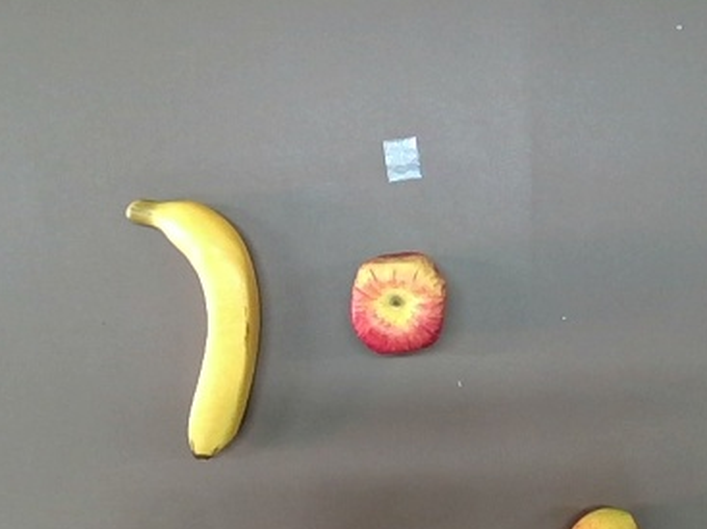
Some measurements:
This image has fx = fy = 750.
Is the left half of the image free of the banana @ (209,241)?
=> no
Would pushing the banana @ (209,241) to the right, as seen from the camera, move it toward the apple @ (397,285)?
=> yes
